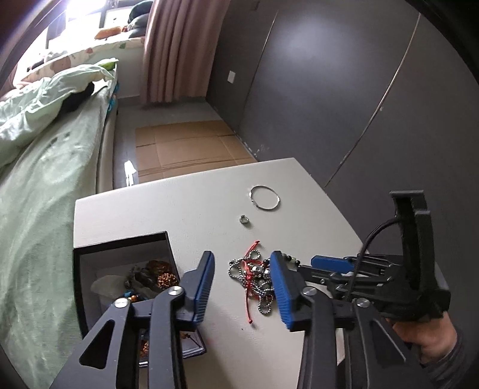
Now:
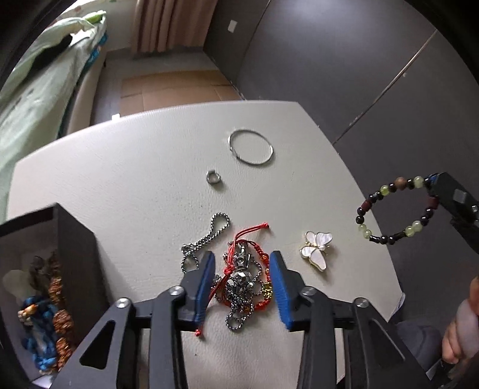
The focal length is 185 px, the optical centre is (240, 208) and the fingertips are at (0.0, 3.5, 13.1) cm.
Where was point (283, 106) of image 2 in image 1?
[283, 162]
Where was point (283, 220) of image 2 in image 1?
[294, 246]
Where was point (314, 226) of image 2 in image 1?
[317, 251]
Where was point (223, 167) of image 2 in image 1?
[248, 212]
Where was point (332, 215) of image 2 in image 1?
[328, 242]
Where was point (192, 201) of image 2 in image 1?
[233, 235]
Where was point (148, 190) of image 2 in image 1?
[203, 229]
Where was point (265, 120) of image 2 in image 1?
[272, 176]
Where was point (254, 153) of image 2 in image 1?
[267, 202]
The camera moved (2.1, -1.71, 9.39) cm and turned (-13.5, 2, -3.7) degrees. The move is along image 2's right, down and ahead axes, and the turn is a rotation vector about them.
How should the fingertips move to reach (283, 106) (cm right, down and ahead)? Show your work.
Same point in image 1: (283, 162)
Lens distortion: too large to triangulate
Estimated depth ≈ 24.9 cm
Right of the camera ≈ 6.5 cm
Down from the camera ≈ -15.8 cm
From the fingertips = (right, down, depth) − fingertips = (6.5, -15.8, 24.9) − (0.0, 3.5, 13.1) = (6.5, -19.3, 11.8) cm
Between the fingers? no
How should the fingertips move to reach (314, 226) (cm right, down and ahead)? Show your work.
Same point in image 1: (317, 251)
Lens distortion: too large to triangulate
Estimated depth ≈ 17.9 cm
Right of the camera ≈ 7.6 cm
Down from the camera ≈ 1.9 cm
From the fingertips = (right, down, depth) − fingertips = (7.6, 1.9, 17.9) − (0.0, 3.5, 13.1) = (7.6, -1.6, 4.8) cm
Between the fingers? no
